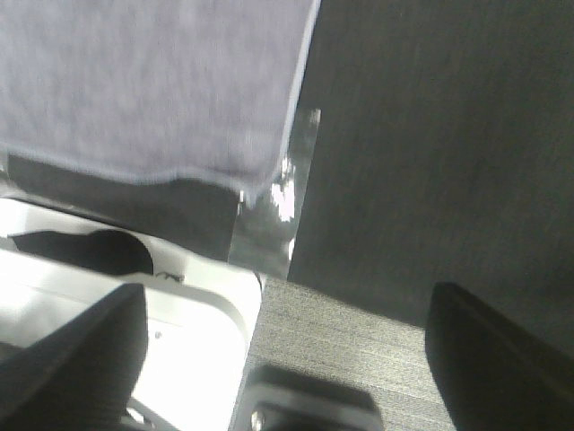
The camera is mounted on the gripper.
Input: Am I right that point column 114, row 350 is closer to the camera than point column 92, row 122, or not? True or false?
Output: true
Input: Does point column 567, row 101 appear closer to the camera than point column 359, row 321 in this picture? True or false?
Output: true
Input: Report the depth value at point column 503, row 137. (in centimeters)
Output: about 28.9 centimeters
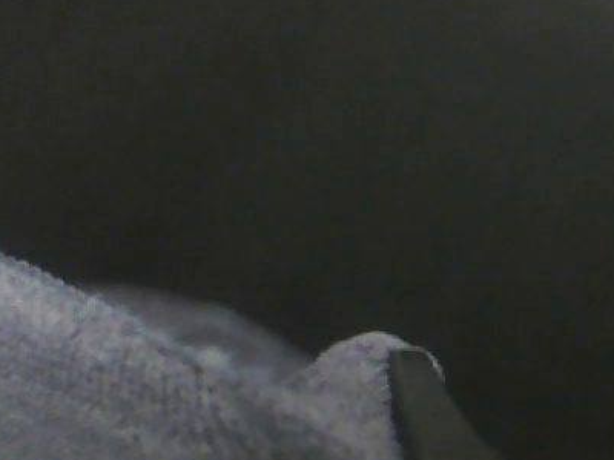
Input: Report the depth value at point column 120, row 141. (in centimeters)
Output: about 53.0 centimeters
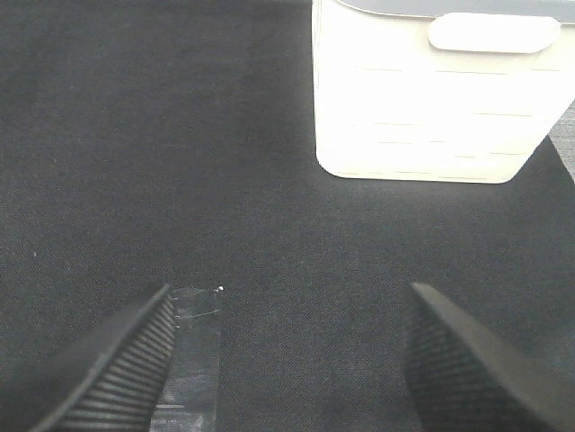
Input: Report the depth value at point column 270, row 271. (in centimeters)
Output: about 38.1 centimeters
